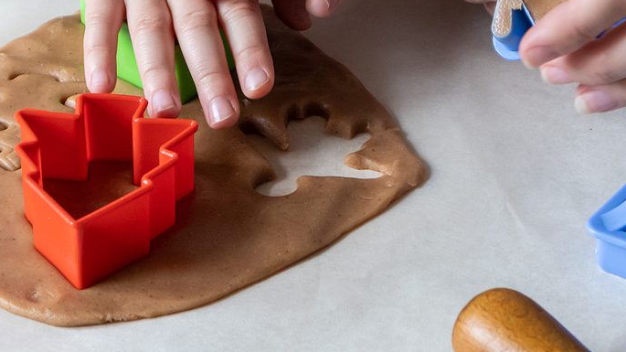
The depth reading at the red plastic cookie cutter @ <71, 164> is fifty centimetres.
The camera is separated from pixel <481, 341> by forty-two centimetres.
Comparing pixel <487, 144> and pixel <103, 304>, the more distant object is pixel <487, 144>.
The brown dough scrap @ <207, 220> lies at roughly forty-nine centimetres from the camera.
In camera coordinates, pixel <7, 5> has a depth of fifty-nine centimetres.
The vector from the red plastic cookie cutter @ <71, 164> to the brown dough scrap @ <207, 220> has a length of five centimetres.
